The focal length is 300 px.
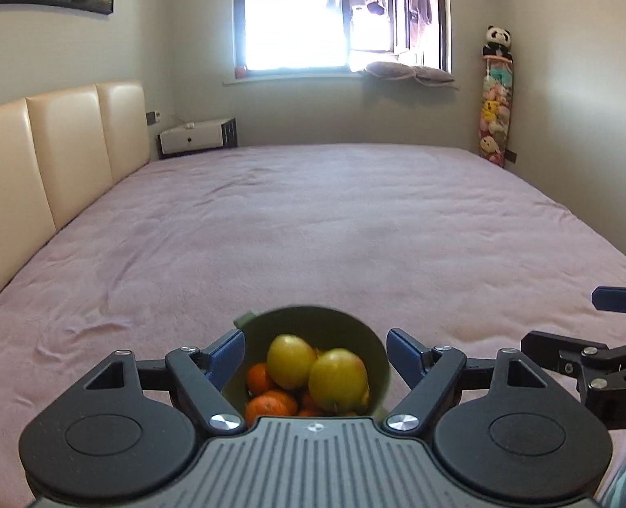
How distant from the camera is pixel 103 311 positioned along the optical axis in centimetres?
49.0

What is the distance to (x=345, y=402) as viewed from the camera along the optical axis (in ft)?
0.911

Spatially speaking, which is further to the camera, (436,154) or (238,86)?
(238,86)

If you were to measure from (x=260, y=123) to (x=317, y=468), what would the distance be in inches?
94.81

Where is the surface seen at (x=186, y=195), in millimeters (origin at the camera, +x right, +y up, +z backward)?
(-458, 216, -1021)

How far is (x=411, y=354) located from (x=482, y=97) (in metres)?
2.785

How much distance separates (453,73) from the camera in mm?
1992

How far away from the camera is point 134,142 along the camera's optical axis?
1.375 meters

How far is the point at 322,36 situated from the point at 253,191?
1.889 m

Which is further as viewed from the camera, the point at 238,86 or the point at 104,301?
the point at 238,86

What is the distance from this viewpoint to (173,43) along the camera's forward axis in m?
1.783

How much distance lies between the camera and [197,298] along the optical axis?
0.528m

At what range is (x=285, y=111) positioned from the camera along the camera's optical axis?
213.9 cm

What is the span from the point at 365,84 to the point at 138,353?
2.311 m

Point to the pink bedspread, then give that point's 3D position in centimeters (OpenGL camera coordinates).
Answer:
[313, 218], at (0.2, 9.4, -79.8)

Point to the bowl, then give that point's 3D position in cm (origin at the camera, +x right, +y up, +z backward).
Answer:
(313, 328), at (0.1, -9.9, -39.7)

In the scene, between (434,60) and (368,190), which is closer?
(368,190)

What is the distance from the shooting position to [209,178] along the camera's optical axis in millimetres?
1167

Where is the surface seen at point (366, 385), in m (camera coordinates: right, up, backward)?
(0.057, -0.140, -0.299)
